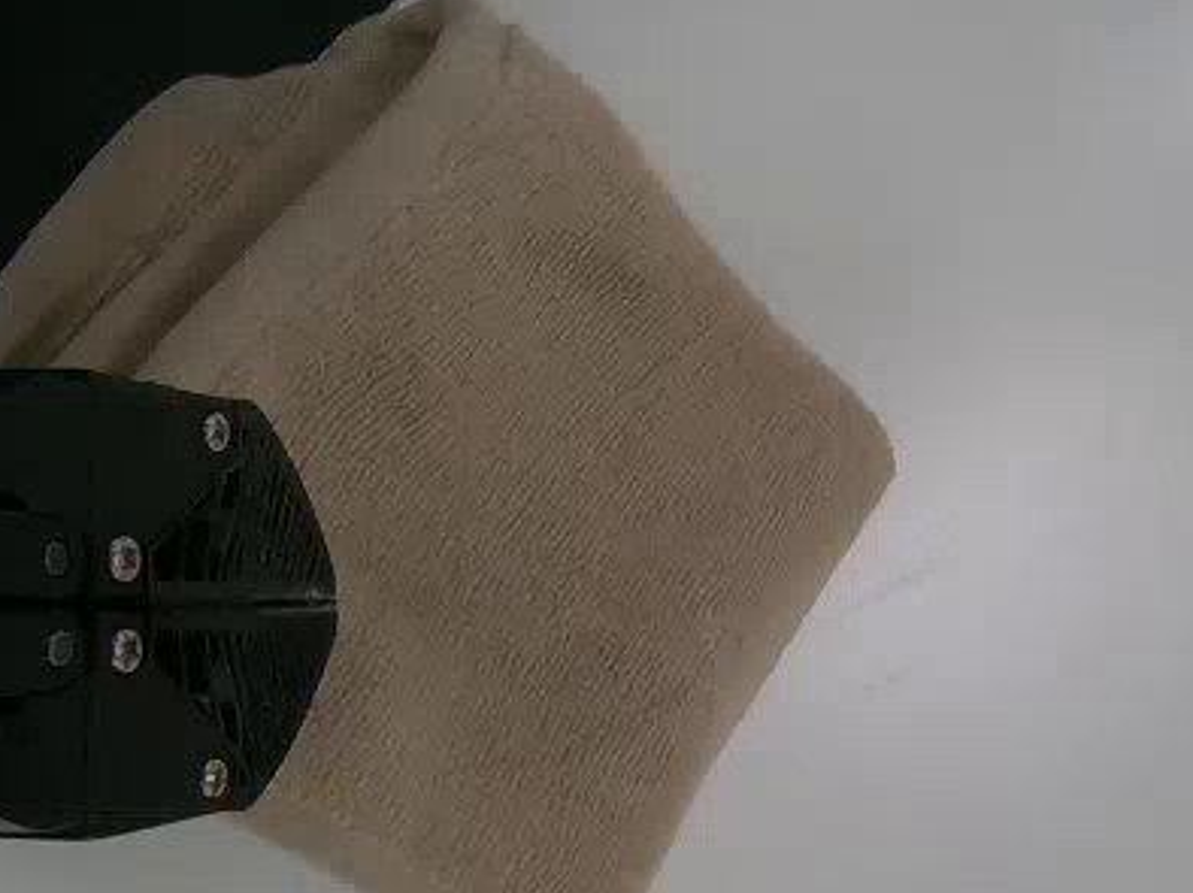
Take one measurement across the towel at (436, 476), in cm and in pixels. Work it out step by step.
True size ≈ 19.6 cm
Edge pixels: (128, 124), (701, 777)
Apparent size = √((701 - 128)² + (777 - 124)²) = 869 px
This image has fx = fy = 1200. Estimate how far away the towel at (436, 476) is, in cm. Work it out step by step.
Distance from the camera = focal length · true size / apparent size = 1200 · 19.6 / 869 = 27.1 cm
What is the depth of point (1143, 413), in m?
0.493
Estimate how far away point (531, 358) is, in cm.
27.7
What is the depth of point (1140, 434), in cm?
49.3
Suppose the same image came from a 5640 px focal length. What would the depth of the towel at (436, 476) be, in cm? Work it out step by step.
Distance from the camera = focal length · true size / apparent size = 5640 · 19.6 / 869 = 127.2 cm
